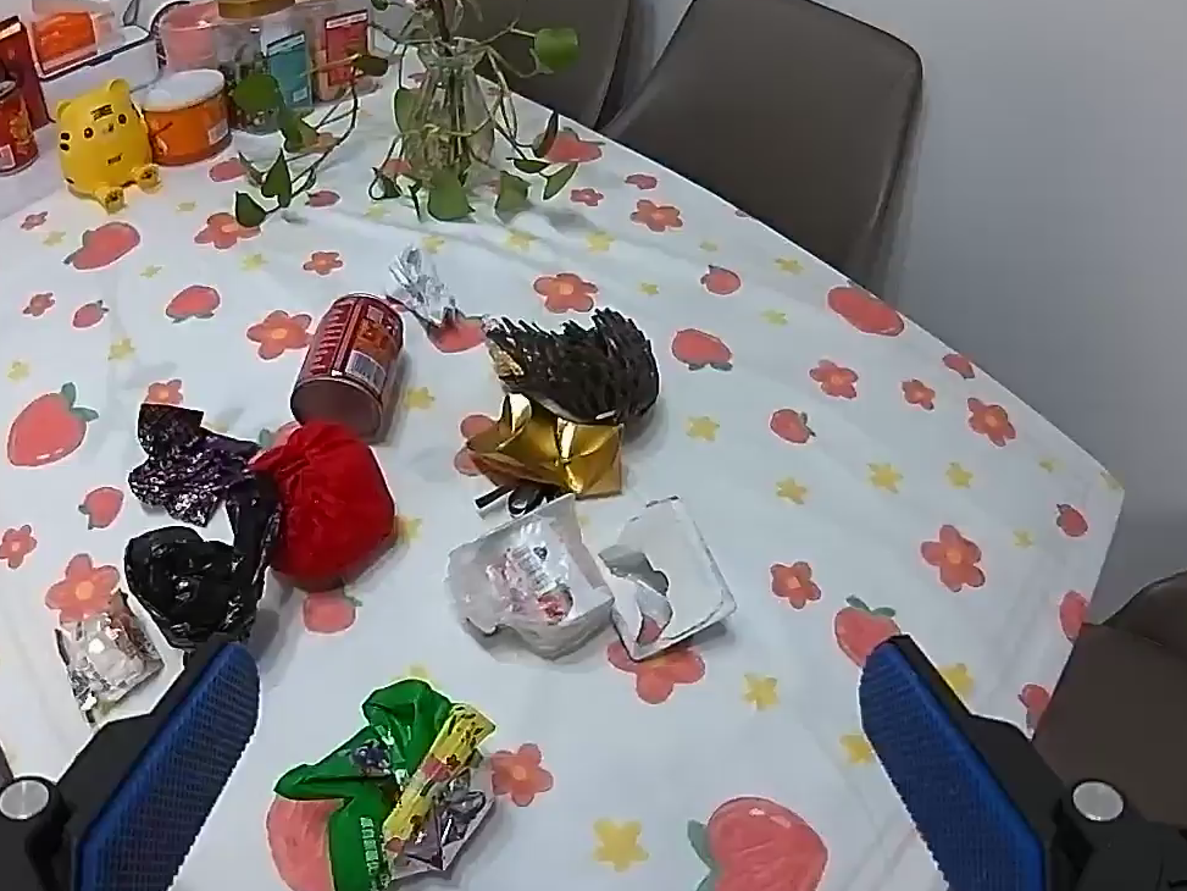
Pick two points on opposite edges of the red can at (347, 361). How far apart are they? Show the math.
True size ≈ 6.0 cm
Opposite edges: (308, 350), (393, 374)
Apparent size = sqrt((393 - 308)^2 + (374 - 350)^2) = 88 px
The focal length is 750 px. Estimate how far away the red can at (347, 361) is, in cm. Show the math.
Distance = focal length * true size / apparent size = 750 * 6.0 / 88 = 51.1 cm
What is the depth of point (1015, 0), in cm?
77.5
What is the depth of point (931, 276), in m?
1.111
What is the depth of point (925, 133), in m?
0.996
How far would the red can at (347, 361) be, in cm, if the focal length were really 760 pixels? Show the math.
Distance = focal length * true size / apparent size = 760 * 6.0 / 88 = 51.8 cm
